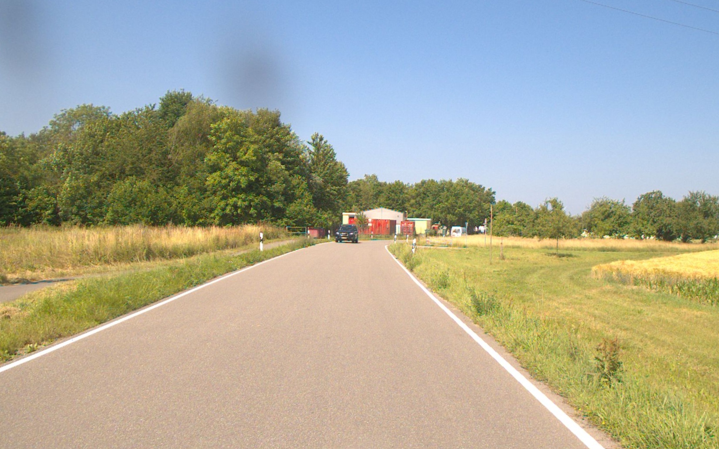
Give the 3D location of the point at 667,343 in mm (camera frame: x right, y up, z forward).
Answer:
(6474, -2397, 14611)

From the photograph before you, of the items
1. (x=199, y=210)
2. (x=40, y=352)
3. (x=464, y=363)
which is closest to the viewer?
(x=464, y=363)

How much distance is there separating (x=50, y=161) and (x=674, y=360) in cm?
7445

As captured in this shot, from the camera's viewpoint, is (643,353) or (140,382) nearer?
(140,382)

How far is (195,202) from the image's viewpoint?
72527 millimetres

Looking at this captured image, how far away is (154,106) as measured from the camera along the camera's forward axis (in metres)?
79.7

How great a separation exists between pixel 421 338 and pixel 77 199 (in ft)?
214

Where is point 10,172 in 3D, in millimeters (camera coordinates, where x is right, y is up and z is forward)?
(-37924, 5331, 77870)

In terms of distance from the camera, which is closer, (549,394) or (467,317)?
(549,394)

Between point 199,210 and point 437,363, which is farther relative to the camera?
point 199,210

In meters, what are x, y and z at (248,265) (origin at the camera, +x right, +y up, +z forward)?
(-4.25, -1.50, 27.23)

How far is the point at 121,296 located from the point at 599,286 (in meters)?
20.8

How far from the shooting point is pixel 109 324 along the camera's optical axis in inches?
434

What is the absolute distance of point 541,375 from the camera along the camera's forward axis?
7.29m

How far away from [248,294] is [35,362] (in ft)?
25.9

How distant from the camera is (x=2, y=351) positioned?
8.48 metres

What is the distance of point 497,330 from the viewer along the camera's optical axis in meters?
10.2

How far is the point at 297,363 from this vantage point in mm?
7832

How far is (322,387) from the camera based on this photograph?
22.0 ft

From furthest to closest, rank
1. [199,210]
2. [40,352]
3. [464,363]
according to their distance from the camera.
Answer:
[199,210], [40,352], [464,363]

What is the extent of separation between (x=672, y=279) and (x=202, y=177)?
55.5 m

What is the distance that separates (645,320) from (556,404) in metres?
13.4

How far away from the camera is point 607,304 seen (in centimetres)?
2176
